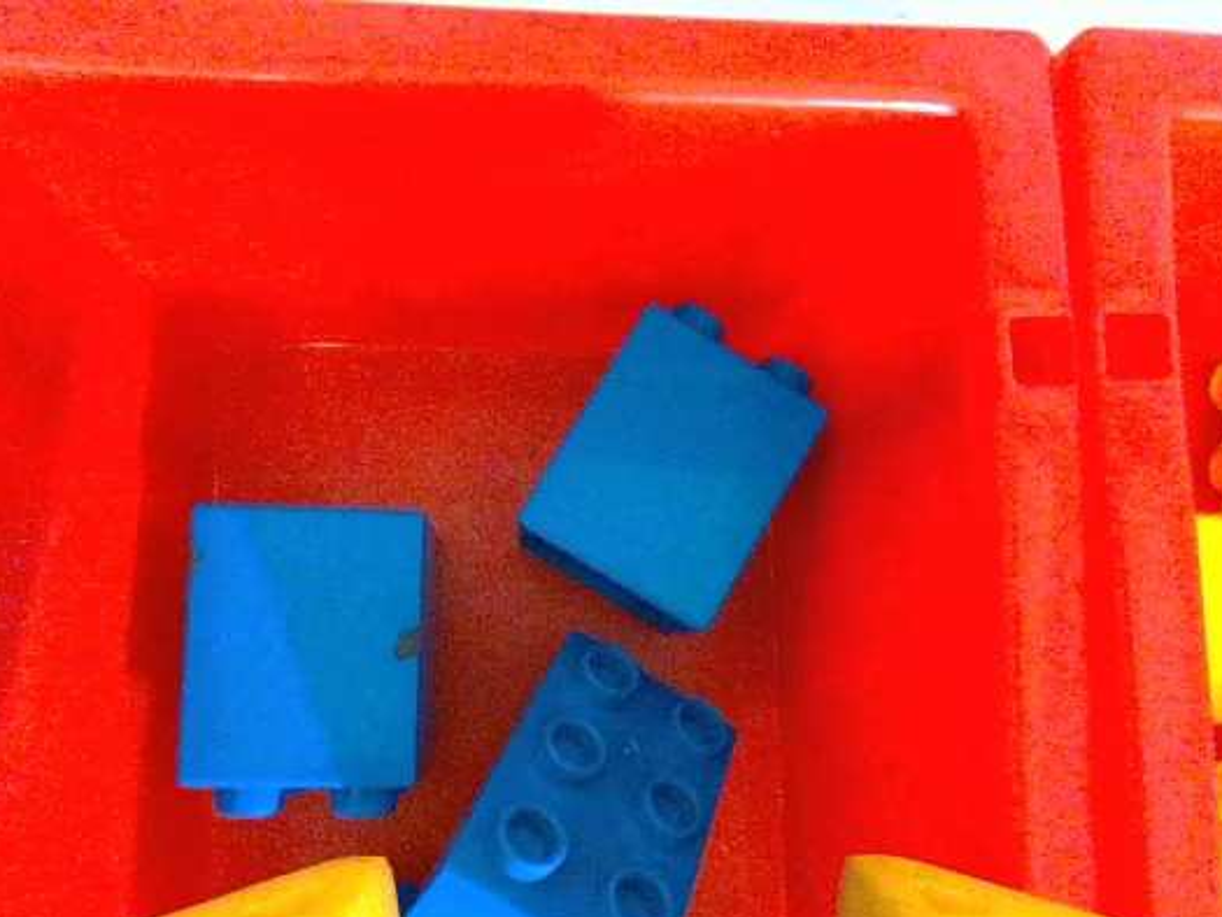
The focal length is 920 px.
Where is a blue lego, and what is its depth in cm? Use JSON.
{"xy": [664, 482], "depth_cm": 13.2}
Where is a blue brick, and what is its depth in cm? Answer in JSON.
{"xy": [308, 599], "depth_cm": 12.6}
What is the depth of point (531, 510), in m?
0.130
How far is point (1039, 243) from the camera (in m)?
0.093
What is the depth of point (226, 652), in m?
0.124
